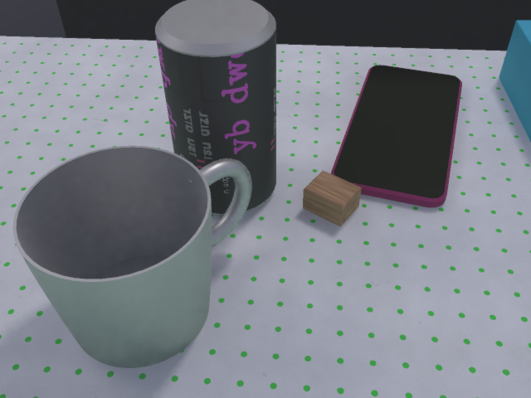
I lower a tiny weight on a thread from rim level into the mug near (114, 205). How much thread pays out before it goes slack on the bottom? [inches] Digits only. 3.0
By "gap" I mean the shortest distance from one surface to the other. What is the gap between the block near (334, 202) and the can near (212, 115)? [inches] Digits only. 0.9
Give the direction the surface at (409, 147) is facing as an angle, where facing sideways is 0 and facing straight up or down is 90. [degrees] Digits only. 90
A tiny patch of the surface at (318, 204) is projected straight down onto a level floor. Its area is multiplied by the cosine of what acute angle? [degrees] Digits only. 90
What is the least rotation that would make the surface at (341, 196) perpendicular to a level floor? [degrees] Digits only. 90
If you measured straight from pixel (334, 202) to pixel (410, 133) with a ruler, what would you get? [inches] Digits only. 4.1
